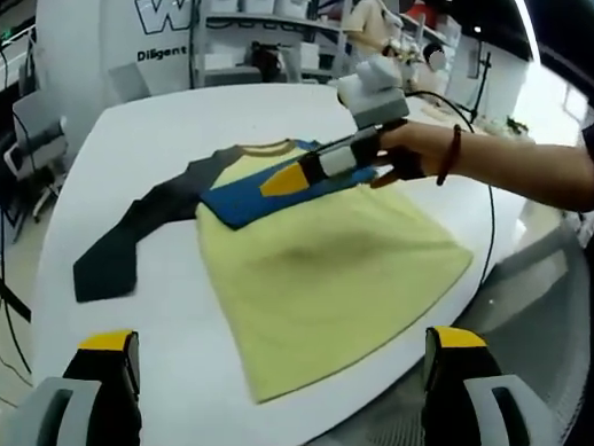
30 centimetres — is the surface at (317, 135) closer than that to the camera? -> No
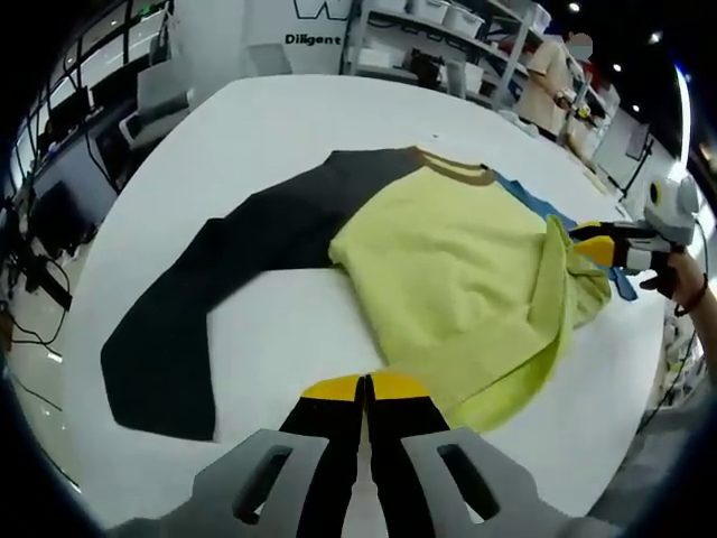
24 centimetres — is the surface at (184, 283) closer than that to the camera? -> Yes
